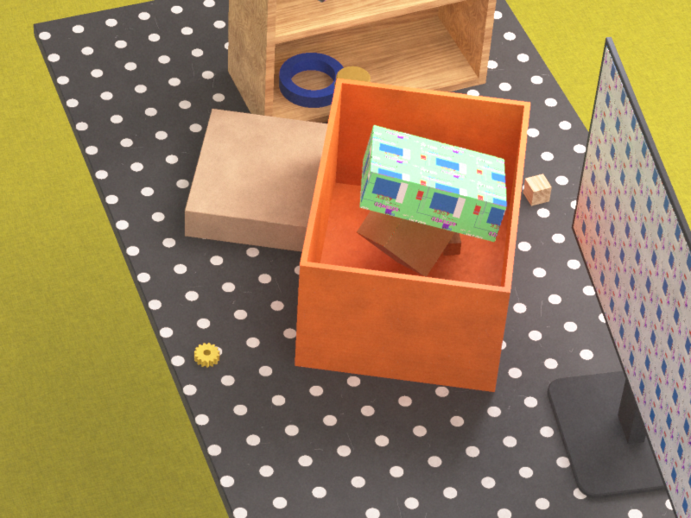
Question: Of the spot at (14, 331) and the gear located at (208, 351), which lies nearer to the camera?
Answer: the gear located at (208, 351)

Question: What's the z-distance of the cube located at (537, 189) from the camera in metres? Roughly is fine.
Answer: about 3.5 meters

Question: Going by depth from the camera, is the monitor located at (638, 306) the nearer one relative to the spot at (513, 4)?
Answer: yes

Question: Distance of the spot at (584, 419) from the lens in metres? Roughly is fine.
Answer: about 3.2 meters

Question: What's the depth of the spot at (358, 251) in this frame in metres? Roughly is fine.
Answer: about 3.4 meters

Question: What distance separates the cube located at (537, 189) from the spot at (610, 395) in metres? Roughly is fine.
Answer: about 0.4 meters

